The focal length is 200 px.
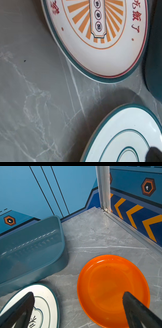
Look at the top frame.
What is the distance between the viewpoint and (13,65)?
0.525 feet

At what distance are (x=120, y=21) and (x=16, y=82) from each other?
0.16 meters

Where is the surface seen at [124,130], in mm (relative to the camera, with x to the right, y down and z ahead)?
(51, 54, 254)

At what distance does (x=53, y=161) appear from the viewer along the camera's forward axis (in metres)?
0.19

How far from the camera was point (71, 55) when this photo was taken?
0.590 ft

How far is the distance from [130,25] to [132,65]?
0.181 feet

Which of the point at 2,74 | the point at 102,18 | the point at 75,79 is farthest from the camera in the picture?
the point at 102,18

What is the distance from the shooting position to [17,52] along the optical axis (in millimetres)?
163

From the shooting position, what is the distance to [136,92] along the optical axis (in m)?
0.29

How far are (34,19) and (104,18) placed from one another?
0.10 m

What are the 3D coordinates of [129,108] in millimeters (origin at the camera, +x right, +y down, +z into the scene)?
(55, 29, 245)

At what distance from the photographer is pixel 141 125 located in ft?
0.89

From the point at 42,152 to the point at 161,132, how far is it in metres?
0.18

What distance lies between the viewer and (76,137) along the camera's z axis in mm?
212

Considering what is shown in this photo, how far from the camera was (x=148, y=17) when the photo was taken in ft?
0.92

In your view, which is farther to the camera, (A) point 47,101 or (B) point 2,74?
(A) point 47,101

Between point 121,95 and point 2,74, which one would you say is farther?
point 121,95

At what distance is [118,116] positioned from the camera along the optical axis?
0.23 m

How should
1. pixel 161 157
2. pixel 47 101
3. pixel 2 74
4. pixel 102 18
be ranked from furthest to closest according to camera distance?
pixel 102 18, pixel 47 101, pixel 2 74, pixel 161 157

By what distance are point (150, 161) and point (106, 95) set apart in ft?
0.47

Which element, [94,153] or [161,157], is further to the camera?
[94,153]

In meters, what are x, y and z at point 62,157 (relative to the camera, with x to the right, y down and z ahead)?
(-0.019, 0.066, 0.199)

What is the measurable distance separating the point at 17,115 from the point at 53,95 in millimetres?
38
